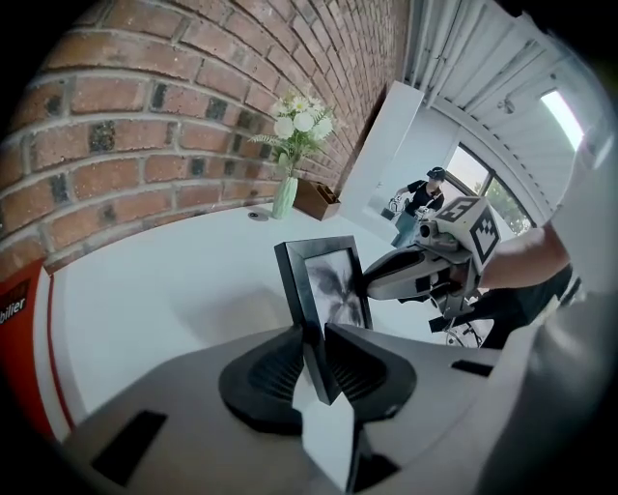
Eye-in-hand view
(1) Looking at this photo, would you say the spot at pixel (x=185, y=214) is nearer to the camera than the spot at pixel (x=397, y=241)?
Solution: yes
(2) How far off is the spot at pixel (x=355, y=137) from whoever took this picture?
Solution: approximately 92.3 centimeters
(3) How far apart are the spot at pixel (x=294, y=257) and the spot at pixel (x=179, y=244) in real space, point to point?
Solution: approximately 23.8 centimeters
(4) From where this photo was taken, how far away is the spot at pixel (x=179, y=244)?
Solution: approximately 20.3 centimeters
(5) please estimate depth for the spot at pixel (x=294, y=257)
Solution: approximately 10.7 centimeters
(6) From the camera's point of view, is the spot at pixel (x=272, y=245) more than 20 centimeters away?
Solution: yes
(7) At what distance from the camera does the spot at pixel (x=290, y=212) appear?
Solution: approximately 51.2 centimeters
